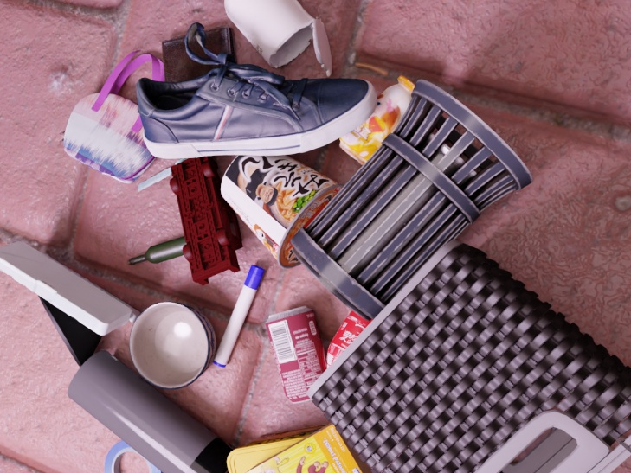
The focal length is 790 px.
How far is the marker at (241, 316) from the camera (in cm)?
105.1
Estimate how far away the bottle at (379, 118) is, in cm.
94.5
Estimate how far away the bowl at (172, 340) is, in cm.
106.1
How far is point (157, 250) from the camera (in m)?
1.067
